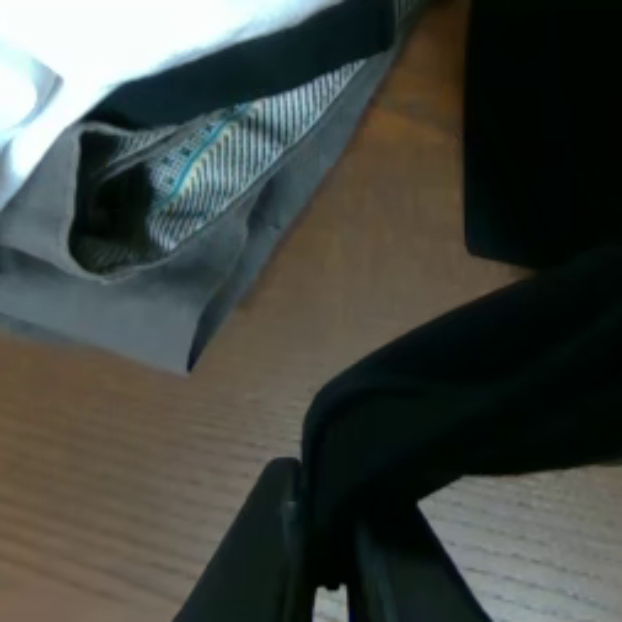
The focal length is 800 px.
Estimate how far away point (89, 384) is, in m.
0.303
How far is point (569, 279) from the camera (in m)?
0.264
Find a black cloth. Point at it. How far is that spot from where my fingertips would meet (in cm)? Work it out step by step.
Where the fingertips would meet: at (322, 500), depth ≈ 9.5 cm
Black cloth: at (279, 60), depth ≈ 20.9 cm
Ahead = object depth - fingertip depth = 20.9 - 9.5 = 11.4 cm
Right of the fingertips ≈ -1.2 cm
Down from the fingertips ≈ -7.5 cm
Distance = √(ahead² + right² + down²) = √(11.4² + (-1.2)² + (-7.5)²) = 13.7 cm
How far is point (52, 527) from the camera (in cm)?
30.1
